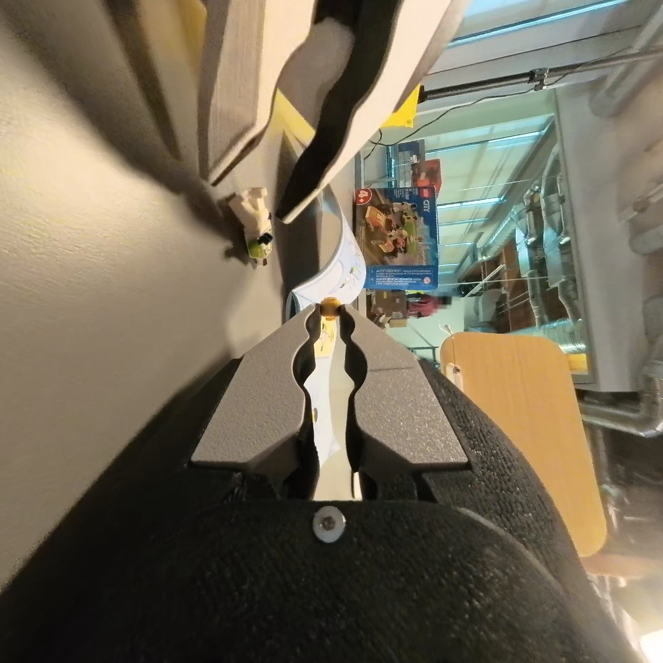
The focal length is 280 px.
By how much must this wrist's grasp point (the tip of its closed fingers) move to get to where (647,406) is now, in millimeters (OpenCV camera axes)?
(2454, 596, 2006)

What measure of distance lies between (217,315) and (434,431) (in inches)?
3.43

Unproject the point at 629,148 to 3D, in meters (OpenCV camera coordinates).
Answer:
(2.699, -1.658, 2.518)

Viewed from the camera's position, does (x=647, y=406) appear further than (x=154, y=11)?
Yes

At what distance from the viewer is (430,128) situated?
3.141 meters

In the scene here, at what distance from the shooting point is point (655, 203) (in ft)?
7.299

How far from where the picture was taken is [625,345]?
2.344 metres

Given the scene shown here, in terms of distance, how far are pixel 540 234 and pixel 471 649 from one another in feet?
16.303

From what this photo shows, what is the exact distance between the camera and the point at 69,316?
2.36 inches

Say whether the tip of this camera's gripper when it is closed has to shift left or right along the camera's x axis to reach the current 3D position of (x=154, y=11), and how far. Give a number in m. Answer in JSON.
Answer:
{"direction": "left", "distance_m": 0.054}

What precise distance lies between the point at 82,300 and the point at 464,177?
223.15 inches

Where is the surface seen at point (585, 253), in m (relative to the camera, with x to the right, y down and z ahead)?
(2.298, -0.707, 2.514)

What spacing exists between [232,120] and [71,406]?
84 mm

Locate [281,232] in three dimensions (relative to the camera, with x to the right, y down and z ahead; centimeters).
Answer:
(-3.2, -6.2, 17.6)

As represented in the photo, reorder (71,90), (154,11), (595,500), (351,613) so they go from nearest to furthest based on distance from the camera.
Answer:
(351,613)
(71,90)
(154,11)
(595,500)

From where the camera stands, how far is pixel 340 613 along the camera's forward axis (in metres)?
0.041

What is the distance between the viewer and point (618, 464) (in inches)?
109.92

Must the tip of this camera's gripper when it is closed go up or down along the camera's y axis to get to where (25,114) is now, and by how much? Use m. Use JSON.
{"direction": "up", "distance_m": 0.028}

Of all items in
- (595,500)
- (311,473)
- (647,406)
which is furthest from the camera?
(647,406)

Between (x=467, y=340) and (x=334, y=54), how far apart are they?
480mm

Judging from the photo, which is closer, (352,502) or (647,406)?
(352,502)

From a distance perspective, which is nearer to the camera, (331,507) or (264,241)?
(331,507)

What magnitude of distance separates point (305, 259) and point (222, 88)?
5.67 inches

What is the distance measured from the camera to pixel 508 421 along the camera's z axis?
18.26 inches

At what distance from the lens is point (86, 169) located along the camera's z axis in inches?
2.54

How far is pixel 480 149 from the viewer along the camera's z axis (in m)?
4.000

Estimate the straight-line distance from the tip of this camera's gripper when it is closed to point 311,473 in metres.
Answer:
0.124
